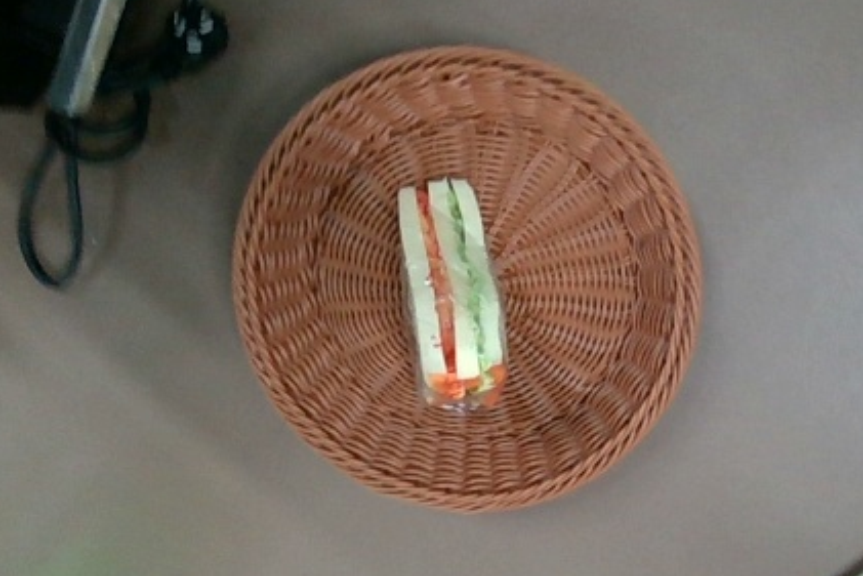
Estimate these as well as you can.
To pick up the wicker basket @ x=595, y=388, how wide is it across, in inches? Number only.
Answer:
11.4
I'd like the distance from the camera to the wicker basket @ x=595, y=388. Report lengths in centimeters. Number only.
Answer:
54.7
